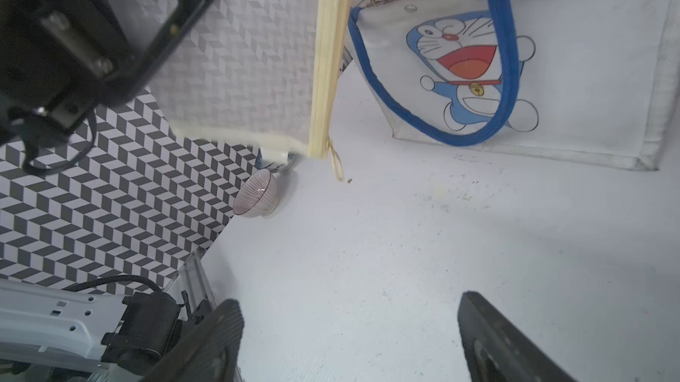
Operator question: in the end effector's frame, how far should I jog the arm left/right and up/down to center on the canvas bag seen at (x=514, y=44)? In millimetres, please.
right: 131 / up: 79
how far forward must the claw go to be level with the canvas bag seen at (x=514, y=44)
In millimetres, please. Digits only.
151
